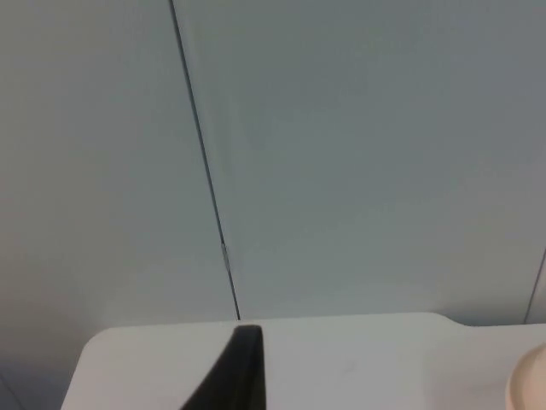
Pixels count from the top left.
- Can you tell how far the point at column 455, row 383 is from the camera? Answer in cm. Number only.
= 64.2
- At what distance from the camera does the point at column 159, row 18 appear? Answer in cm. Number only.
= 46.5
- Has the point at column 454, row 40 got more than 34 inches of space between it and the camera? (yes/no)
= No.
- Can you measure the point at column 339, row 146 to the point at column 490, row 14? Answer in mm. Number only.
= 183
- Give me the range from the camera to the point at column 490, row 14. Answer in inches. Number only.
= 18.3
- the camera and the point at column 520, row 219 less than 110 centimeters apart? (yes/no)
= Yes.
